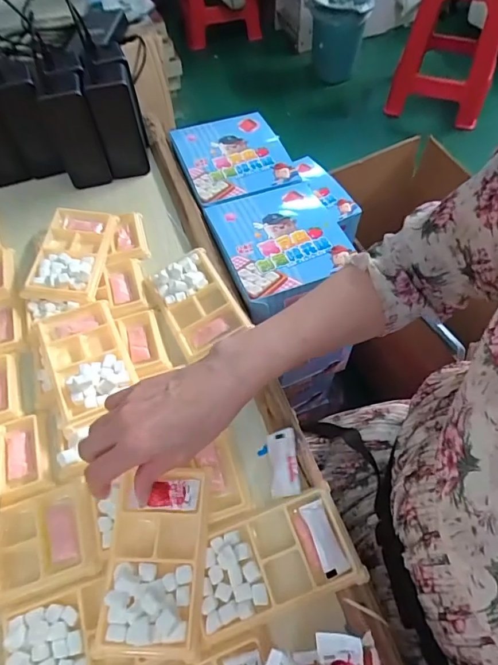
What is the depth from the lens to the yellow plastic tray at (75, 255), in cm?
52.7
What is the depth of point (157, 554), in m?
0.338
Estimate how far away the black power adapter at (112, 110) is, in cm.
59.1
